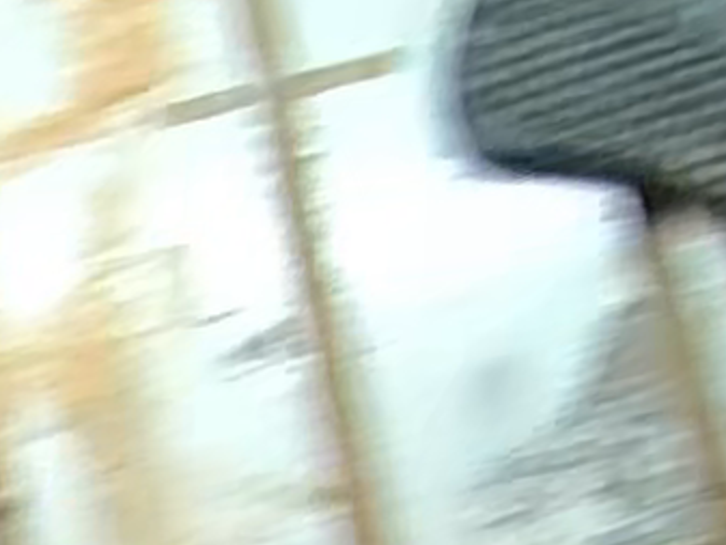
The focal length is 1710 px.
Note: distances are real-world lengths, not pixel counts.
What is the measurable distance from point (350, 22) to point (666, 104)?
0.105m

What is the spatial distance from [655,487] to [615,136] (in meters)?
0.106

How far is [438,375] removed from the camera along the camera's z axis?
19.75 inches

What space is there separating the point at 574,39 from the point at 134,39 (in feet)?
0.467

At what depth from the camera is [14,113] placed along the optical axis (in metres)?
0.546

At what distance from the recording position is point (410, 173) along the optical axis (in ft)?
1.713

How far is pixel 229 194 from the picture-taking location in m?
0.530

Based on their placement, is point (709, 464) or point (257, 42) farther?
point (257, 42)

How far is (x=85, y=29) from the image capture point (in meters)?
0.555

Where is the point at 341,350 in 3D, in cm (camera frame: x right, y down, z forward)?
(-0.6, 2.3, 51.2)

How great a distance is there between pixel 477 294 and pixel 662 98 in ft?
0.267

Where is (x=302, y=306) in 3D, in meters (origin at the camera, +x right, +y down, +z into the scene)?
(-0.018, 0.010, 0.518)

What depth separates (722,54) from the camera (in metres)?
0.509

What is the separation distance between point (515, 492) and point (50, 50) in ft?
0.675

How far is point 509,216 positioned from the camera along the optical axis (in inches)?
20.24

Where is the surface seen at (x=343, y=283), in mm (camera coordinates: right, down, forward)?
(-6, 3, 518)

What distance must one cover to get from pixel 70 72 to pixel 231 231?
0.078 meters

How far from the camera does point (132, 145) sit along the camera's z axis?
1.771 feet

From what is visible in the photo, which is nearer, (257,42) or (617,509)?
(617,509)

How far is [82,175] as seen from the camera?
1.766ft
